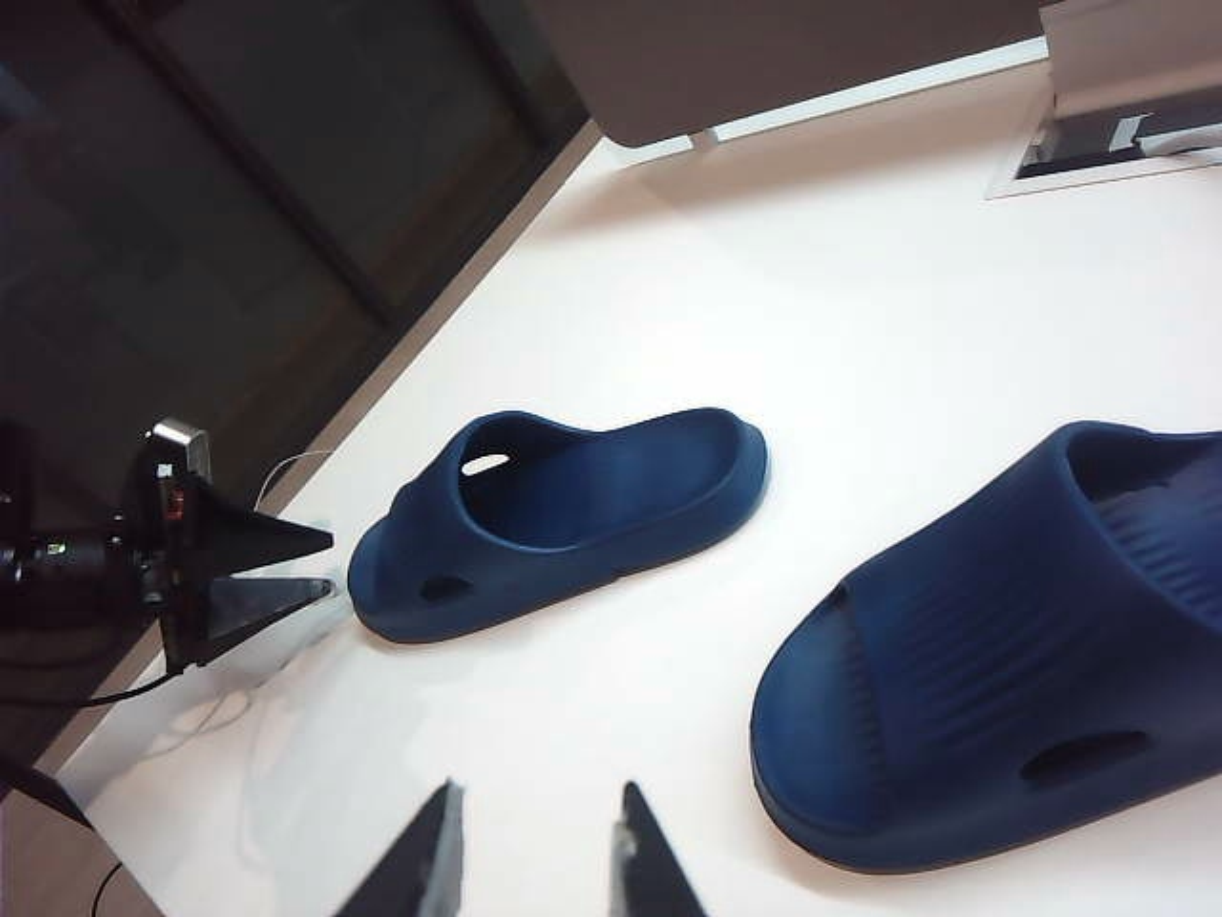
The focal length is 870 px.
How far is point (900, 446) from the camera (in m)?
0.418
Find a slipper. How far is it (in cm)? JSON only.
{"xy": [1003, 682], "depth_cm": 25.5}
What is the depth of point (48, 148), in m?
2.400
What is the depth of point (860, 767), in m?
0.291
